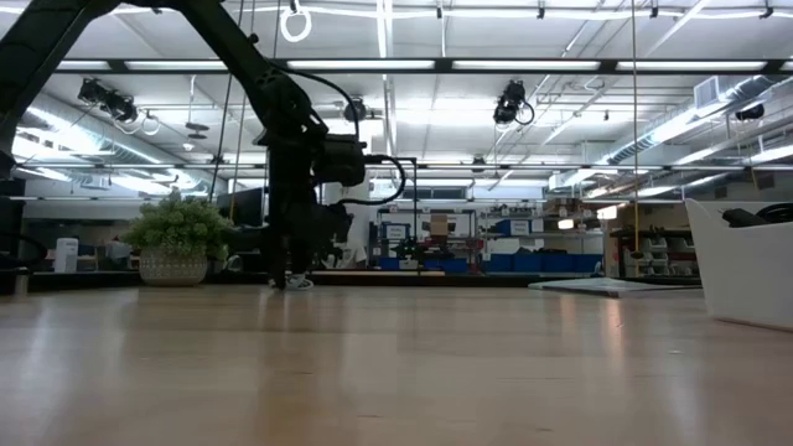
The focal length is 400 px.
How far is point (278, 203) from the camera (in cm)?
54.5
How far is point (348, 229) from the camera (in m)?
0.622
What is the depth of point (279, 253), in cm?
54.1
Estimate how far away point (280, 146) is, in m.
0.530
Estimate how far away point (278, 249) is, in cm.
54.2
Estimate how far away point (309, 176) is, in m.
0.557
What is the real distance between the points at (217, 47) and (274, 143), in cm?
13.8
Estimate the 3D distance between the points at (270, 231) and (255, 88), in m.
0.187
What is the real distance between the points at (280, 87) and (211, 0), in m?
0.131
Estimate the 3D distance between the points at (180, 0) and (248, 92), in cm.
12.6
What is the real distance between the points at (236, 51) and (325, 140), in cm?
15.6
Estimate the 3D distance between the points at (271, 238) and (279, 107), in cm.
17.2
